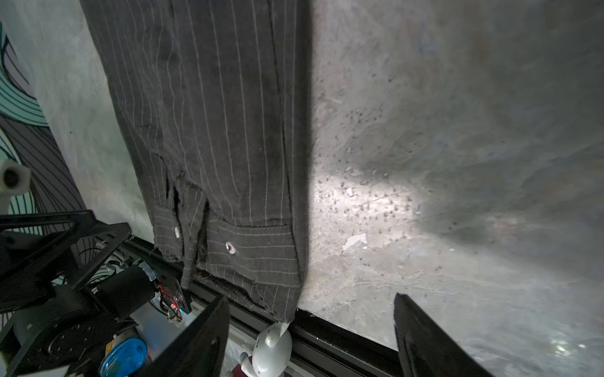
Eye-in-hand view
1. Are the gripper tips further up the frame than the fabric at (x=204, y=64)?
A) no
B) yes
A)
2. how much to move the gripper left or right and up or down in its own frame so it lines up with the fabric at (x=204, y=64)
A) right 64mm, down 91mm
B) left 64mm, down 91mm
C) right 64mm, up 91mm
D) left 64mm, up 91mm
D)
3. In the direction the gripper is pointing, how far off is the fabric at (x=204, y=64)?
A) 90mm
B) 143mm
A)
